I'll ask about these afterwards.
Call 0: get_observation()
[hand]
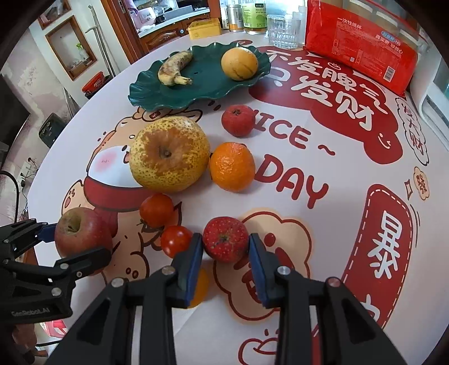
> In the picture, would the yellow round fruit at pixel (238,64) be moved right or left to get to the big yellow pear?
Left
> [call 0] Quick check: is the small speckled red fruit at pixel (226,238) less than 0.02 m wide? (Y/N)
N
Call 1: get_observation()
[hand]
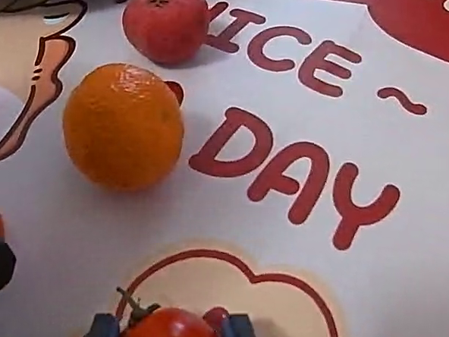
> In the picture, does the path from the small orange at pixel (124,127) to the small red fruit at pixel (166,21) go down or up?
Up
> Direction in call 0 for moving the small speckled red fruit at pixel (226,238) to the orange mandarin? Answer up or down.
Up
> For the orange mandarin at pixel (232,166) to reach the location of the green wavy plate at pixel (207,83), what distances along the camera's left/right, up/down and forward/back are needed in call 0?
Left by 0.032 m / up by 0.145 m / forward by 0.093 m
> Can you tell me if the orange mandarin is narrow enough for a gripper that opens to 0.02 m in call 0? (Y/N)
N
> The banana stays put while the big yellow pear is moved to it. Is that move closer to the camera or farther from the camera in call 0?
Farther
